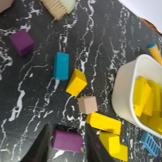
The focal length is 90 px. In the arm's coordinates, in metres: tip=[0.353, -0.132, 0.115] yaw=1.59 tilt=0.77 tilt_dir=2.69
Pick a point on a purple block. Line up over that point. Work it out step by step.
Purple block: at (67, 140)
Where the gripper would land: (47, 112)
Gap right in the picture ~ 0.038 m
Gap up in the picture ~ -0.048 m
Picture right, in the arm's axes = (cos(yaw), sin(yaw)) = (cos(1.59), sin(1.59)) = (-0.019, 1.000)
Picture up, in the arm's axes = (-sin(yaw), cos(yaw)) = (-1.000, -0.019)
Move = gap right * picture right + gap up * picture up = 0.038 * (-0.019, 1.000) + (-0.048) * (-1.000, -0.019) = (0.047, 0.039) m
Target = tip + move = (0.353, -0.132) + (0.047, 0.039) = (0.400, -0.093) m
Length of the move = sqrt(0.047**2 + 0.039**2) = 0.061 m
Lined up before moving (within 0.02 m)? 0.061 >= 0.02, so no
